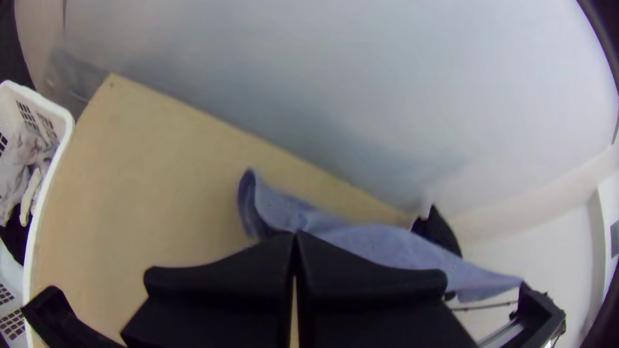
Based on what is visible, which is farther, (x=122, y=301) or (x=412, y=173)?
(x=412, y=173)

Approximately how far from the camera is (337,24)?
33.3 centimetres

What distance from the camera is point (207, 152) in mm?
403

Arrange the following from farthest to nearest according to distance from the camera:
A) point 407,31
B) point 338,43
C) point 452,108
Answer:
1. point 452,108
2. point 338,43
3. point 407,31

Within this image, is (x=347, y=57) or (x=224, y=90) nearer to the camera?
(x=347, y=57)

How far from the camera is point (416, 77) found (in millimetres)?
392

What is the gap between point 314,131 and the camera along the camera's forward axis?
0.616m

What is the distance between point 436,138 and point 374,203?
27.4cm

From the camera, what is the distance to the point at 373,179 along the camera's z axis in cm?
78.8

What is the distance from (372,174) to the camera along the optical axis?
758 mm

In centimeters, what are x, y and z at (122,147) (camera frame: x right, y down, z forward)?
(-30.7, -5.4, 30.8)

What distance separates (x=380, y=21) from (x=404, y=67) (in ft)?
0.388

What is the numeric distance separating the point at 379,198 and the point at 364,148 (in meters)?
0.354

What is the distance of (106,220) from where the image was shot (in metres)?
0.262

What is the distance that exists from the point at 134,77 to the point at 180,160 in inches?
14.95

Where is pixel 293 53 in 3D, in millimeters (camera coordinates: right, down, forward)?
(-2, -258, 410)

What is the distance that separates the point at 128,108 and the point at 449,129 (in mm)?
769

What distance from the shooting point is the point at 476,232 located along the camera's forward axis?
3.201ft

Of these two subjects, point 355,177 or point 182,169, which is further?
point 355,177

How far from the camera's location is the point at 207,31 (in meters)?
0.371

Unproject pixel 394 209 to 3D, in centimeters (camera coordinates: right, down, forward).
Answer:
(33.5, 10.5, 68.6)

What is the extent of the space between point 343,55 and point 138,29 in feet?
1.601

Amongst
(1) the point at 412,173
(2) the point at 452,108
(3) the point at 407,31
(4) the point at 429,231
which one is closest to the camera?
(3) the point at 407,31
